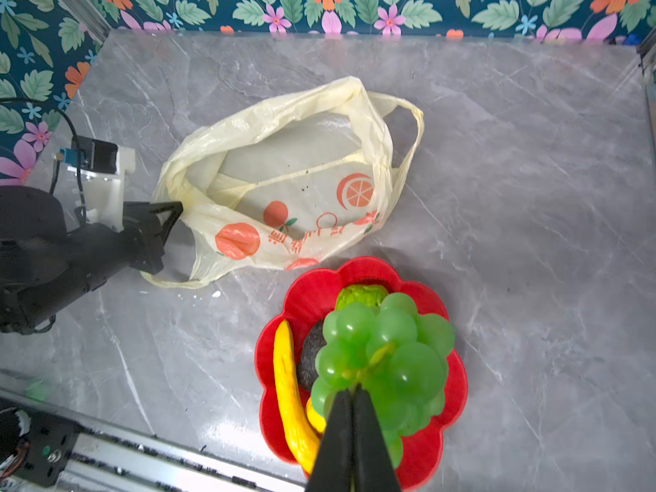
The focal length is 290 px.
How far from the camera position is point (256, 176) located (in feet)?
1.701

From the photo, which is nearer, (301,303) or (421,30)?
(301,303)

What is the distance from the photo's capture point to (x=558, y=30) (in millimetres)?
479

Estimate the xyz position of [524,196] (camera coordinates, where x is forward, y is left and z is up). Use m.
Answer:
(0.411, -0.296, 0.069)

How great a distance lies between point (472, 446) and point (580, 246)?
290 mm

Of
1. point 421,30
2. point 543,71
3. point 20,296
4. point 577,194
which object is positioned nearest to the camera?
point 20,296

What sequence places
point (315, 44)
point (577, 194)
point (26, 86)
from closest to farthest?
point (577, 194) < point (315, 44) < point (26, 86)

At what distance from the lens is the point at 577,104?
0.433 m

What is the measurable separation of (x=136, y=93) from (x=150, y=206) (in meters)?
0.409

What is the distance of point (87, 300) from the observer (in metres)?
0.514

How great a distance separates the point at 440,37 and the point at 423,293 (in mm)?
473

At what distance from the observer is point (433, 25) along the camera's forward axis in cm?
52.9

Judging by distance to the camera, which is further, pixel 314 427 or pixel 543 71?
pixel 543 71

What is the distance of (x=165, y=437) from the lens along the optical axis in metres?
0.419

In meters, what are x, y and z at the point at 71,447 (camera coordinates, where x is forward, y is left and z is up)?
(0.439, 0.362, -0.267)

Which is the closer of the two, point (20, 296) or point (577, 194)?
point (20, 296)

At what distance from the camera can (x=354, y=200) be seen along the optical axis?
1.529 ft

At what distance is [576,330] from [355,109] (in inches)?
15.34

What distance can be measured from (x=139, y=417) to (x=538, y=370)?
548 mm

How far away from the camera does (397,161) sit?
1.542ft

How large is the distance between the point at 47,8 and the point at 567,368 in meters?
1.150

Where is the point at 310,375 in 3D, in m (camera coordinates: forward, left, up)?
(0.354, 0.019, -0.147)

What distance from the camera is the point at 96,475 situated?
1.384ft
